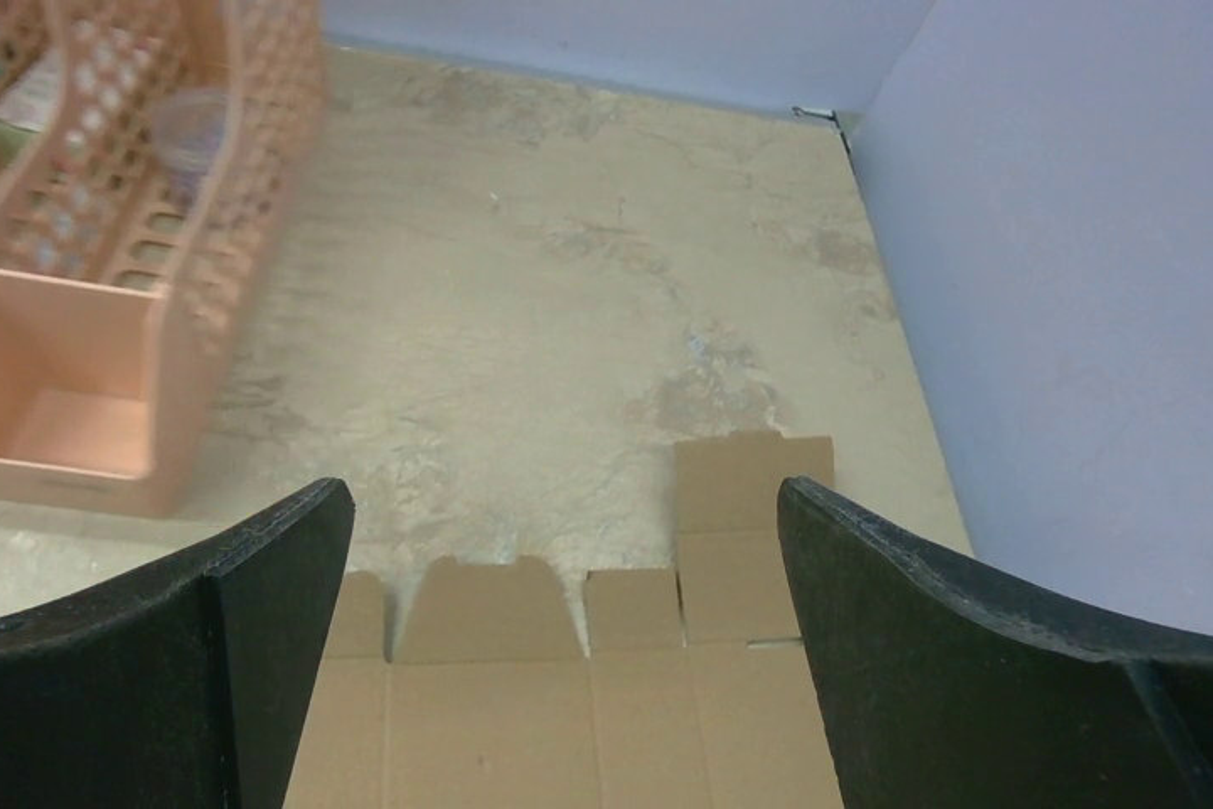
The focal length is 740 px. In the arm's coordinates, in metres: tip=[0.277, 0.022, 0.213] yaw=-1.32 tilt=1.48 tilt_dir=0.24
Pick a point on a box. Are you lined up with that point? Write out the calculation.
Box: at (504, 720)
Going straight down, the gripper lands at: (488, 711)
Gap right in the image ~ 0.008 m
Gap up in the image ~ -0.003 m
Image right, in the arm's axes = (cos(yaw), sin(yaw)) = (cos(-1.32), sin(-1.32)) = (0.248, -0.969)
Image up, in the arm's axes = (-sin(yaw), cos(yaw)) = (0.969, 0.248)
Move = gap right * image right + gap up * image up = 0.008 * (0.248, -0.969) + (-0.003) * (0.969, 0.248) = (-0.001, -0.008) m
Target = tip + move = (0.277, 0.022) + (-0.001, -0.008) = (0.276, 0.014) m
Distance to move = sqrt((-0.001)**2 + (-0.008)**2) = 0.008 m
Lined up (within 0.02 m)? 0.008 < 0.02, so yes
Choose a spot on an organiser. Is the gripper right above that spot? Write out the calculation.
Organiser: at (48, 287)
Going straight down, the gripper lands at: (488, 711)
Gap right in the image ~ -0.201 m
Gap up in the image ~ 0.145 m
Image right, in the arm's axes = (cos(yaw), sin(yaw)) = (cos(-1.32), sin(-1.32)) = (0.248, -0.969)
Image up, in the arm's axes = (-sin(yaw), cos(yaw)) = (0.969, 0.248)
Move = gap right * image right + gap up * image up = -0.201 * (0.248, -0.969) + 0.145 * (0.969, 0.248) = (0.091, 0.231) m
Target = tip + move = (0.277, 0.022) + (0.091, 0.231) = (0.368, 0.253) m
Distance to move = sqrt(0.091**2 + 0.231**2) = 0.248 m
Lined up (within 0.02 m)? 0.248 >= 0.02, so no
